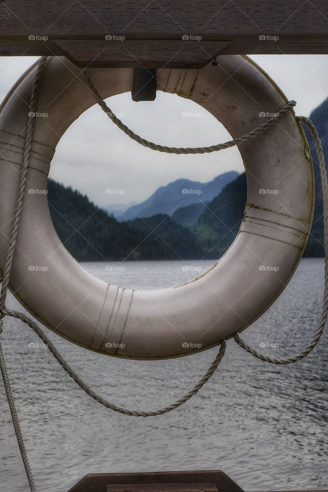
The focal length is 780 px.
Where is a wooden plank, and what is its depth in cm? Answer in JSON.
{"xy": [142, 52], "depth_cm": 181.1}
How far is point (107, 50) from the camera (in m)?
1.81
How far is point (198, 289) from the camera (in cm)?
186.7
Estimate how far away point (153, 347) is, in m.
1.86
